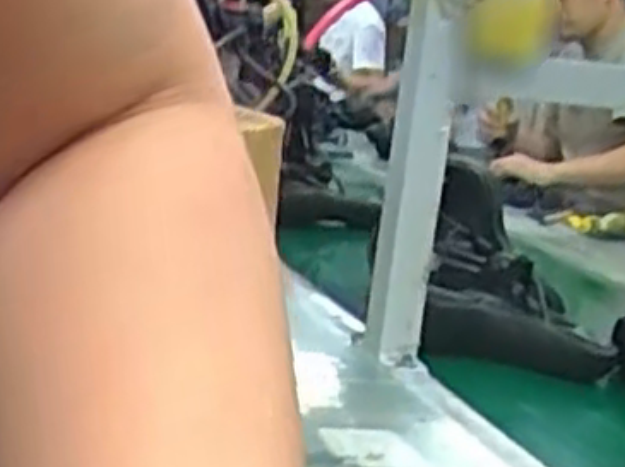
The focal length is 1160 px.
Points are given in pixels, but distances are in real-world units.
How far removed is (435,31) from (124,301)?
2.489 feet

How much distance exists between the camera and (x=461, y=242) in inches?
48.79

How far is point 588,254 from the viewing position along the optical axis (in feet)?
5.825

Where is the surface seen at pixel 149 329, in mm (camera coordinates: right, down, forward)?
(-36, 21, 253)

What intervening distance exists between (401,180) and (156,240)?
76.8 cm

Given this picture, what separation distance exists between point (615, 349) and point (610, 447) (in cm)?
10.9

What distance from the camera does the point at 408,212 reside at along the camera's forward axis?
1031mm

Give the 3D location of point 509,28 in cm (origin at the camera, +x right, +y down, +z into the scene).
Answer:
(16.1, -16.8, 97.5)

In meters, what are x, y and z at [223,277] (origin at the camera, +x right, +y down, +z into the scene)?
(-0.021, 0.010, 0.269)

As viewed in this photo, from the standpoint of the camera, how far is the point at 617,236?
1806 millimetres

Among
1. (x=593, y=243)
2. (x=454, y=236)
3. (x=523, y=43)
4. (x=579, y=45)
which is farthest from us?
(x=579, y=45)

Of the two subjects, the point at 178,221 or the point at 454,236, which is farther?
the point at 454,236

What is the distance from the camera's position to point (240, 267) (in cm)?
27.7

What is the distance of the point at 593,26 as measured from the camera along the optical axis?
2.099m

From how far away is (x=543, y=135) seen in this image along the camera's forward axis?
89.79 inches

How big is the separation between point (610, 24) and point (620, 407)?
1.146 metres

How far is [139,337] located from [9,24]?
8.5 cm

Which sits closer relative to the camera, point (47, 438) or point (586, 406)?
point (47, 438)

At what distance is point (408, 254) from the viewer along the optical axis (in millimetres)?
1038

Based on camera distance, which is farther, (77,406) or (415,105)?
(415,105)

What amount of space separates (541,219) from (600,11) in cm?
43.2

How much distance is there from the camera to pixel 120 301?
0.259 meters

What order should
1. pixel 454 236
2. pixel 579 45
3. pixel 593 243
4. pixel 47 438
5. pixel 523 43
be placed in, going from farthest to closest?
1. pixel 579 45
2. pixel 593 243
3. pixel 454 236
4. pixel 523 43
5. pixel 47 438
